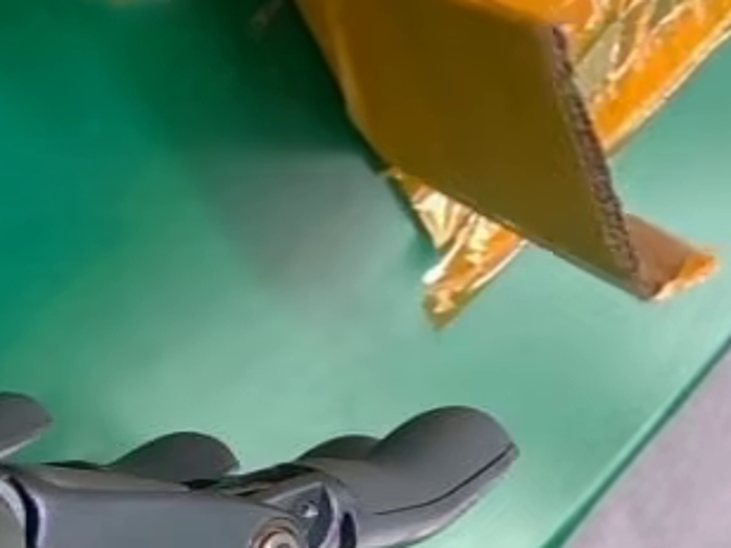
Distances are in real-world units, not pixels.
measured distance pixel (497,136) to pixel (428,55):
2.9 centimetres.
camera depth of pixel (312,430):
40.6 centimetres.
depth reading for pixel (300,423):
40.0 centimetres.
3D distance between pixel (416,39) and pixel (300,423):
17.3 centimetres.
